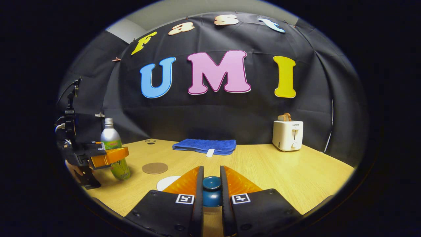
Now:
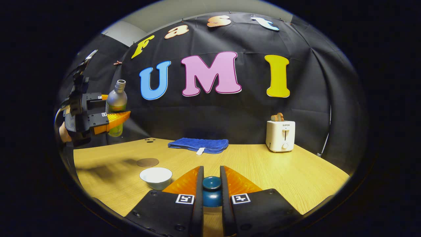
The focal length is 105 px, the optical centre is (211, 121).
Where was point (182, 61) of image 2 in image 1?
[188, 57]
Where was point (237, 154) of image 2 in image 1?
[248, 155]
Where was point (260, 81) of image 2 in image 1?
[268, 81]
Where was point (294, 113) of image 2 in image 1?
[299, 113]
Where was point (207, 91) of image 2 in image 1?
[215, 89]
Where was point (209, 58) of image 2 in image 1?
[218, 56]
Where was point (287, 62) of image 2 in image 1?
[294, 63]
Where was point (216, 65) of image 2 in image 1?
[225, 63]
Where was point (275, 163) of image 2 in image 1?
[285, 162]
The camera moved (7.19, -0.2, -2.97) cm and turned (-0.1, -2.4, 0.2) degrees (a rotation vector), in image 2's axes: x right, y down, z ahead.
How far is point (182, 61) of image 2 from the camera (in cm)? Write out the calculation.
Same point in image 1: (188, 57)
Lens distortion: too large to triangulate
Depth by eye ≈ 60.4 cm
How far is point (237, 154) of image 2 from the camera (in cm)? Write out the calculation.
Same point in image 1: (248, 155)
Lens distortion: too large to triangulate
Depth by eye ≈ 47.8 cm
